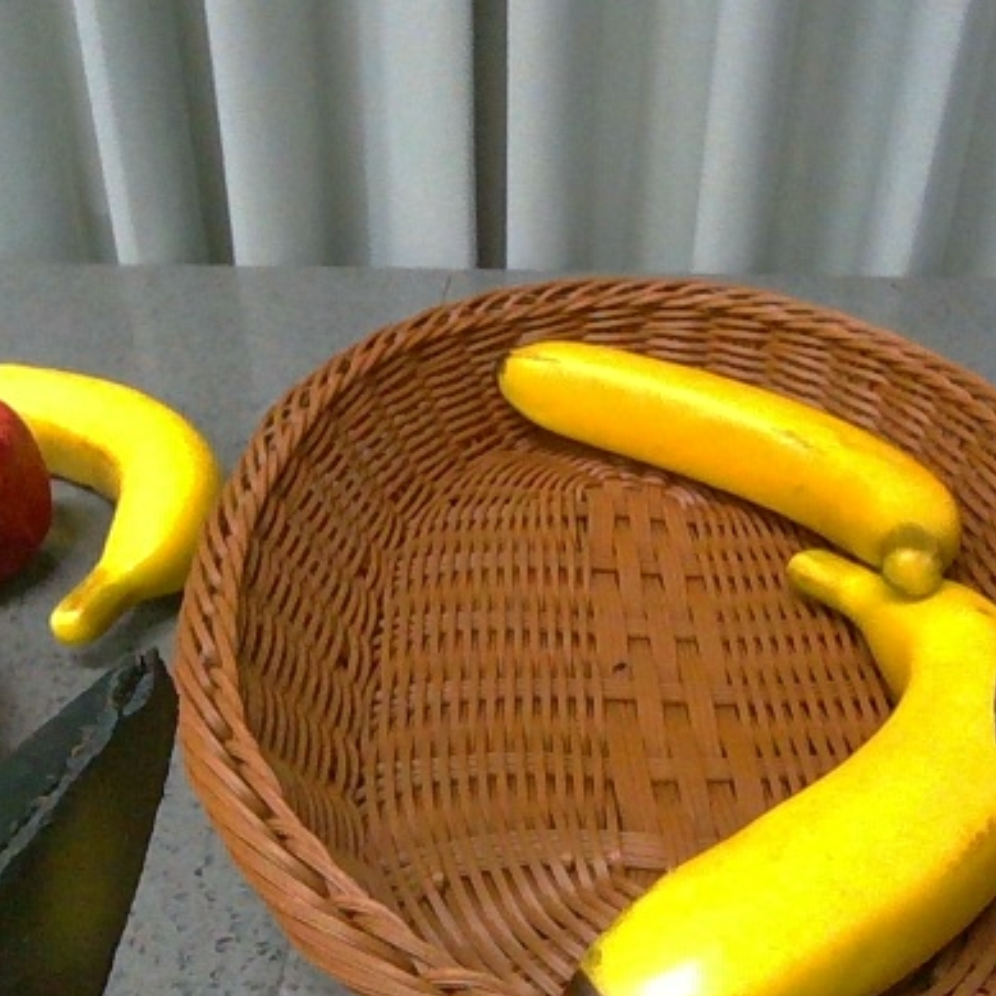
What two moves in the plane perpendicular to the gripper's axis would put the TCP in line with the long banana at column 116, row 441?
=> Move the gripper 14.4cm left and 12.4cm down.
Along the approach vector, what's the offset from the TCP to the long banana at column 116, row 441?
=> I'd say 25.9cm.
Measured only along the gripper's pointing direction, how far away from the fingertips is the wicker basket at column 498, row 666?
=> Around 16.4cm forward.
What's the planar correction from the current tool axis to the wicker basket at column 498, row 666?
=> You'd move 0.1cm left and 14.9cm down.
